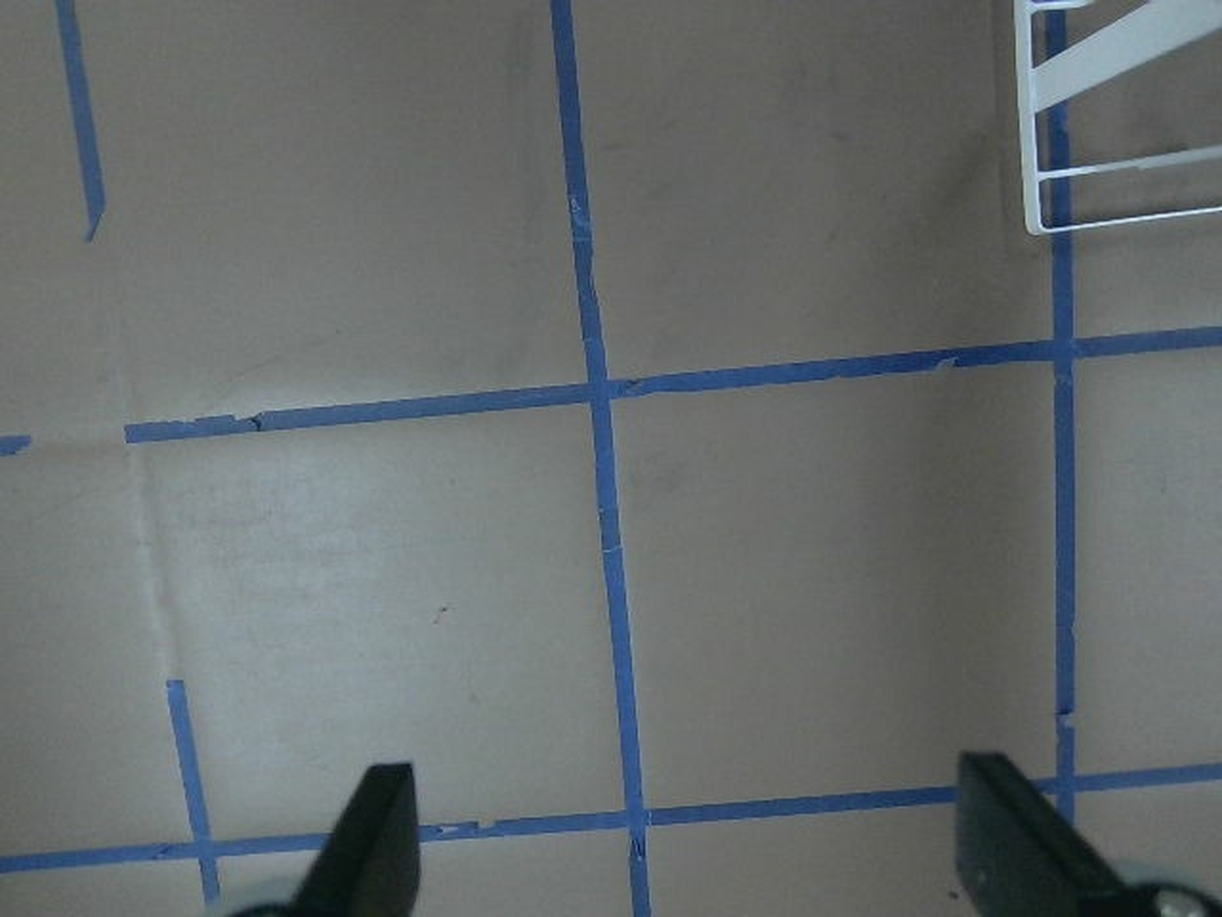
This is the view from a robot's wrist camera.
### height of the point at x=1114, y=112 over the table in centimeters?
0.0cm

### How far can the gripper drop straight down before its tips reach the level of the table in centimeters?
30.4cm

